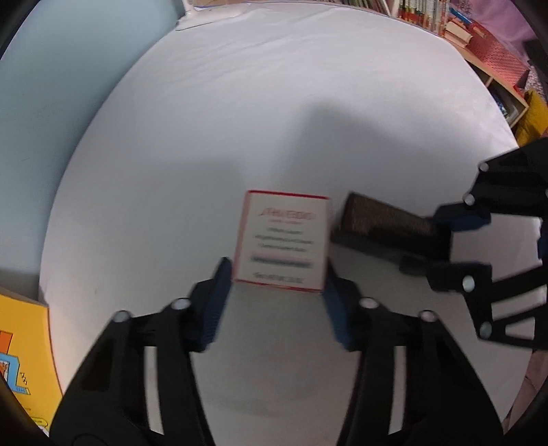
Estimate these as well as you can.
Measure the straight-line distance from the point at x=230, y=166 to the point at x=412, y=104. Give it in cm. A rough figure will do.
19 cm
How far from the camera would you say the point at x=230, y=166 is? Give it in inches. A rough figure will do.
6 in
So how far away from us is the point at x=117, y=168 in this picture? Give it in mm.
156 mm
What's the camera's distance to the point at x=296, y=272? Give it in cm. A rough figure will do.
9 cm
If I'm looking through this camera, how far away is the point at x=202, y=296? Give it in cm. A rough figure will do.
8 cm
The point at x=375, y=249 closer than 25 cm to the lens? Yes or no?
Yes
